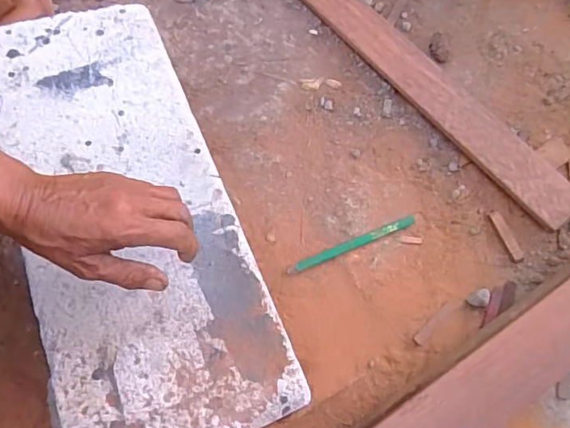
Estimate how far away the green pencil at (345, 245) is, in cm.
58.0
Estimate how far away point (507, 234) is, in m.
0.592
